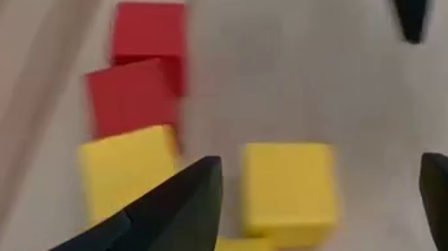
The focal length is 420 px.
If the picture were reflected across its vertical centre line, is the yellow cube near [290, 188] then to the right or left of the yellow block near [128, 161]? left
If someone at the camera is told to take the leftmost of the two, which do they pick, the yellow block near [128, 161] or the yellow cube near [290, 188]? the yellow block
